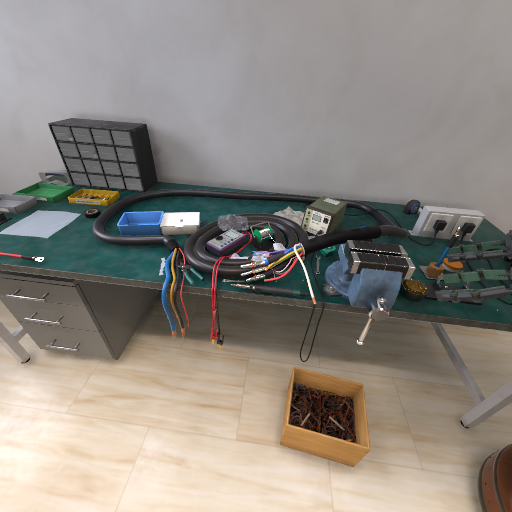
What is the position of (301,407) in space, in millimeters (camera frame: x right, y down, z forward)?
(207, 691, 1138)

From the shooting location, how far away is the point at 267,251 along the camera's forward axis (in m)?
0.881

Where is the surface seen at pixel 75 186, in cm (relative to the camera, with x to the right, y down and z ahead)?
(-96.1, -37.0, 132.9)

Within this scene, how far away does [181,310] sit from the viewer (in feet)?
5.488

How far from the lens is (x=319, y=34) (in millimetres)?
1004

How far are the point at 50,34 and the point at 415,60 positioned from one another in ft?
5.161

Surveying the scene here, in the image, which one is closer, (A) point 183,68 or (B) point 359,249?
(B) point 359,249

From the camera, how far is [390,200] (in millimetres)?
1369

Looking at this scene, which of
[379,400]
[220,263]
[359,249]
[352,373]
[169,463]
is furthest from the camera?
[352,373]

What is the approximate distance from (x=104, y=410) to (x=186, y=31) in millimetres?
1724

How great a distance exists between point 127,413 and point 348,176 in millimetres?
1597

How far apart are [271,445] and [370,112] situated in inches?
61.28

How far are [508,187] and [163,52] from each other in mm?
1776

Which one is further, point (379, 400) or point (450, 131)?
point (379, 400)

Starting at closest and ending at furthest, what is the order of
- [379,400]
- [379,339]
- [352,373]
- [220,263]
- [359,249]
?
[359,249]
[220,263]
[379,400]
[352,373]
[379,339]

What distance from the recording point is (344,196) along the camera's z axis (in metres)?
1.386

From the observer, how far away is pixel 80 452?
1045 millimetres

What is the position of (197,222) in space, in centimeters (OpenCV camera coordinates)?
(-23.4, -13.4, 100.0)

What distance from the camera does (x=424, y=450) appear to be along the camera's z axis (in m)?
1.111

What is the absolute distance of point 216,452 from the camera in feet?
3.503

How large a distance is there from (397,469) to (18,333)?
1893mm

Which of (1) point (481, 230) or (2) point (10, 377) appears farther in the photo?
(2) point (10, 377)

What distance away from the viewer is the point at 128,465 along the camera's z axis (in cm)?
101.9
